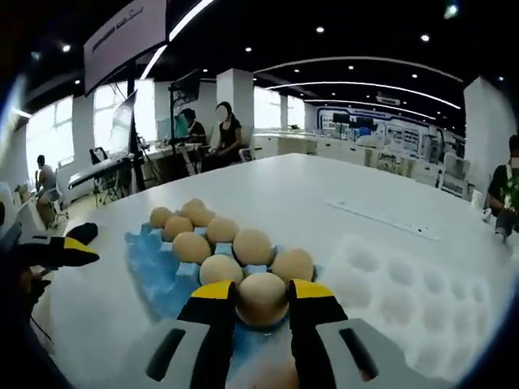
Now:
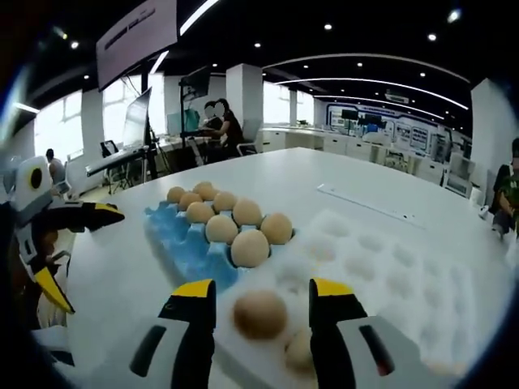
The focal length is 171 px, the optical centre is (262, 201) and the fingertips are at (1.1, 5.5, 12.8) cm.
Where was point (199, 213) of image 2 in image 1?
[190, 248]
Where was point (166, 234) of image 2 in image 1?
[151, 273]
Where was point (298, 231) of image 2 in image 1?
[321, 268]
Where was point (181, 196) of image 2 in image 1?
[166, 220]
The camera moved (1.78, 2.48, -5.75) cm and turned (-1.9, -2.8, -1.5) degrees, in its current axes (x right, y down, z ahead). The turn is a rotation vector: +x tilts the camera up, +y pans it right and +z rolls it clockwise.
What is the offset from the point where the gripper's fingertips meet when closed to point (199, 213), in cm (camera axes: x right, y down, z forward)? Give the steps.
In image 1: (190, 248)
Lens distortion: too large to triangulate
Depth ~ 22.1 cm
Right of the camera ~ -8.5 cm
Down from the camera ~ 1.7 cm
Offset = (right, down, depth) - fingertips = (-8.5, 1.7, 22.1) - (1.1, 5.5, 12.8) = (-9.6, -3.8, 9.3) cm
If I closed now, would that point be between the fingertips? no
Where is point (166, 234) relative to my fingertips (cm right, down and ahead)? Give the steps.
In image 1: (151, 273)
Lens distortion: too large to triangulate
Depth ~ 21.2 cm
Right of the camera ~ -13.5 cm
Down from the camera ~ 4.8 cm
Offset = (right, down, depth) - fingertips = (-13.5, 4.8, 21.2) - (1.1, 5.5, 12.8) = (-14.6, -0.7, 8.4) cm
If I closed now, would that point be between the fingertips? no
